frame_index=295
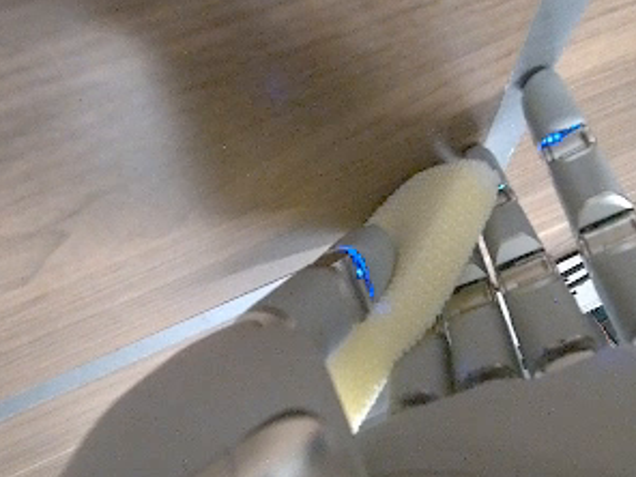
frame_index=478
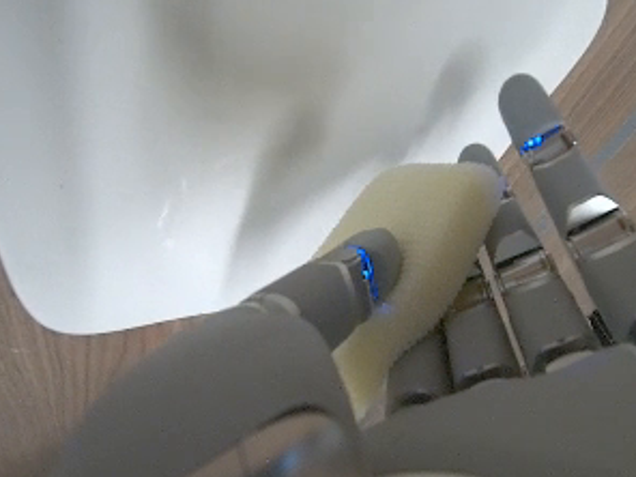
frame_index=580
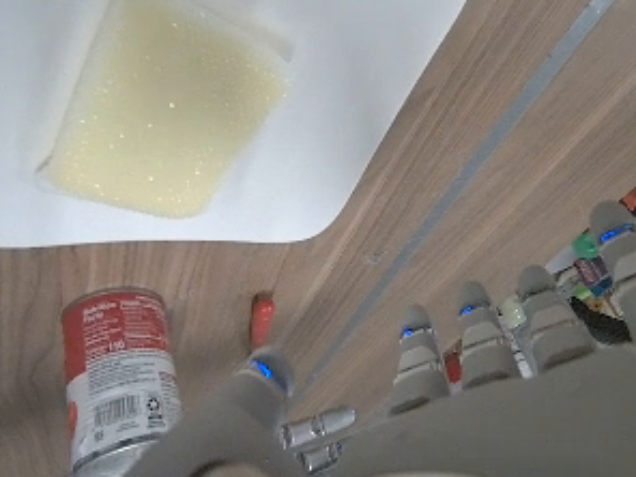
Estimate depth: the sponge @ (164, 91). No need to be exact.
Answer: 21 centimetres.
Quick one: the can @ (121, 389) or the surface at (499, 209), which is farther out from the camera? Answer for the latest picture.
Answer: The surface at (499, 209).
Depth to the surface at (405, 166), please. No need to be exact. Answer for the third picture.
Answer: 33 centimetres.
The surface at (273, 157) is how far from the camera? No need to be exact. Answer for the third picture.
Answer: 26 centimetres.
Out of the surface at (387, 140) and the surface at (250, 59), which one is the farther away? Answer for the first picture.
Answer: The surface at (387, 140).
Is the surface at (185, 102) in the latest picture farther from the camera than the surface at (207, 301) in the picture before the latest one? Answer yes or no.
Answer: No.
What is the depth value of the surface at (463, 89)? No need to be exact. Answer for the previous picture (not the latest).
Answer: 19 centimetres.
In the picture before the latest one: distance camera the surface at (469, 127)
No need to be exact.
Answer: 20 centimetres.
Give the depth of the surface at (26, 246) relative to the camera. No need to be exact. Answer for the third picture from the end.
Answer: 13 centimetres.
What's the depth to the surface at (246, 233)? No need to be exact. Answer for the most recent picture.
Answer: 30 centimetres.
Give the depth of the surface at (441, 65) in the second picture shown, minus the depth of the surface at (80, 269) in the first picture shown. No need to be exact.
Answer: 3 centimetres.
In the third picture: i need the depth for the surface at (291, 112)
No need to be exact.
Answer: 24 centimetres.
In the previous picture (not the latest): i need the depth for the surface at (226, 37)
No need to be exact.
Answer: 16 centimetres.
